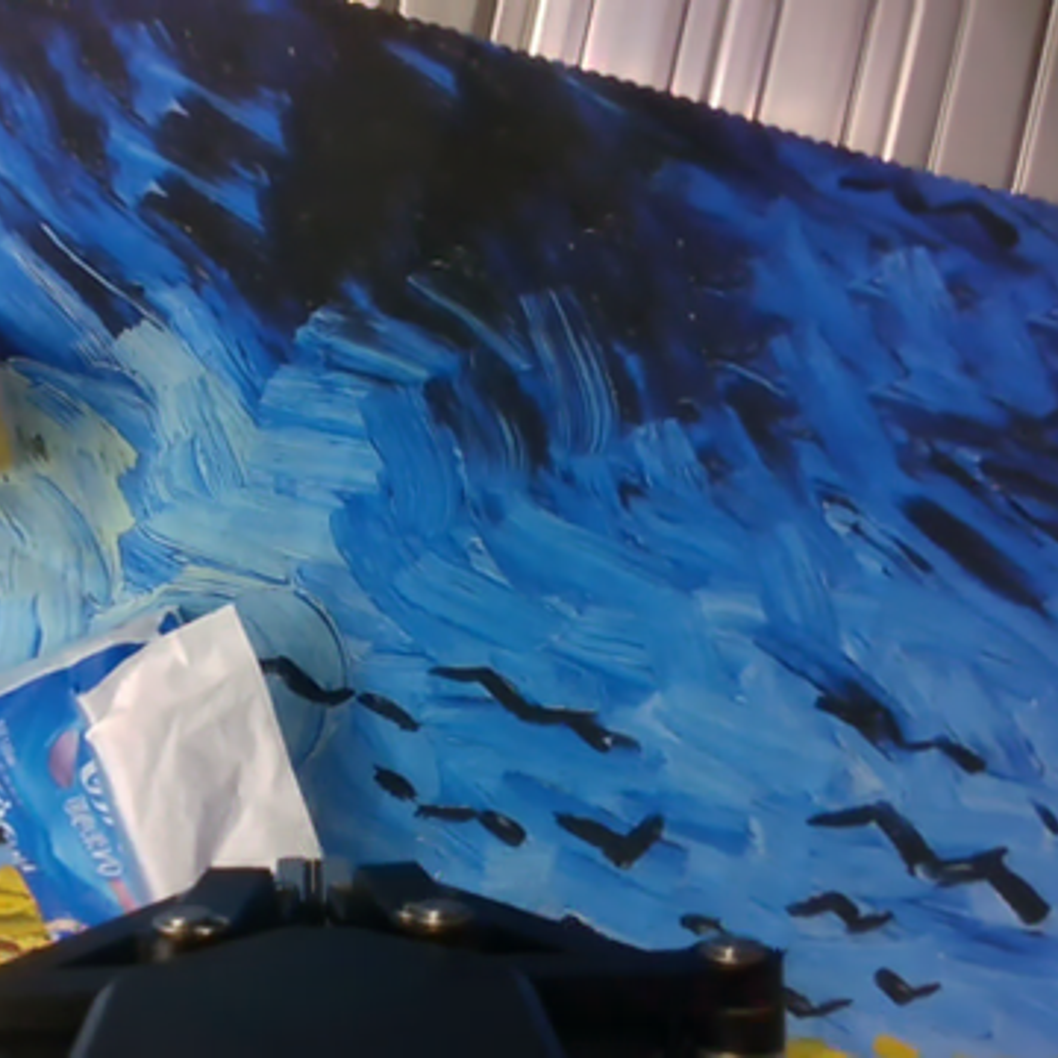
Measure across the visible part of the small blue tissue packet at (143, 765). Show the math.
Real span ~ 11.1 cm
Edges: (5, 811), (276, 723)
Span in the image = sqrt((276 - 5)**2 + (811 - 723)**2) = 285 px
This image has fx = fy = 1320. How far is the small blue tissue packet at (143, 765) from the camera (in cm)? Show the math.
Depth = focal length * real span / span in the image = 1320 * 11.1 / 285 = 51.4 cm
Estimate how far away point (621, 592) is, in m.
0.567
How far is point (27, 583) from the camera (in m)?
0.549
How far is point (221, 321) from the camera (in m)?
0.548
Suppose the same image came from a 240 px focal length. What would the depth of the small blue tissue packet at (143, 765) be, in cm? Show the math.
Depth = focal length * real span / span in the image = 240 * 11.1 / 285 = 9.3 cm
